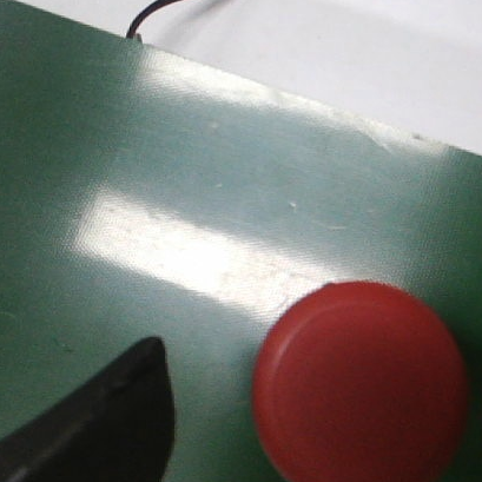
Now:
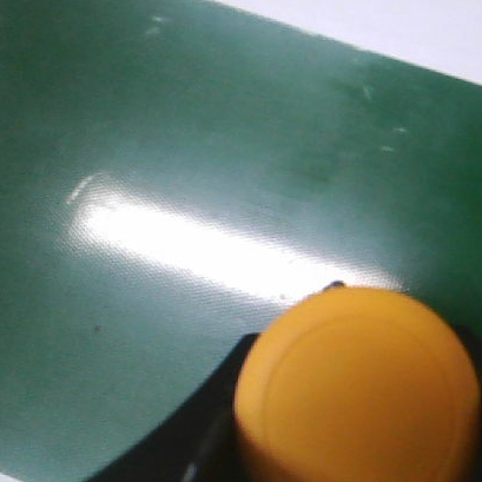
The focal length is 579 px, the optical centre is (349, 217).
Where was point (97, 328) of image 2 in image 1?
hidden
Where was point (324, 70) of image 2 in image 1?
[368, 153]
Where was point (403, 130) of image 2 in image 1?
[444, 212]
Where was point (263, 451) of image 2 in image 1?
moved
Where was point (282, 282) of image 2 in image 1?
hidden
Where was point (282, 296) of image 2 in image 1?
hidden
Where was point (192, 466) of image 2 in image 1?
on the gripper
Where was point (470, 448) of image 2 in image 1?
on the gripper
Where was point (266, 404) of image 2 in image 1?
moved
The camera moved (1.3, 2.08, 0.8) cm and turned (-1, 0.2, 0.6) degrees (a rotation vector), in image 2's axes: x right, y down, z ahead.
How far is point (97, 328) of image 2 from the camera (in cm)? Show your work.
Same point in image 1: hidden, so can't triangulate
Depth: about 16.4 cm
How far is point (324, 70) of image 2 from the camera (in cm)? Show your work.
Same point in image 1: (368, 153)
Lens distortion: small
Corrected for the turn = (368, 153) rotated by (1, -0.2, -0.6) degrees = (365, 143)
Shift in y = 143 - 70 = 73 px
Pixels from centre = 143 - 217 = -74 px
Depth = (focal length * move down - pixels from centre * move ahead) / shift = (579 * 2.08 - (-74) * 0.8) / 73 = (1204.32 - (-59.2)) / 73 = 1263.52 / 73 = 17.3 cm
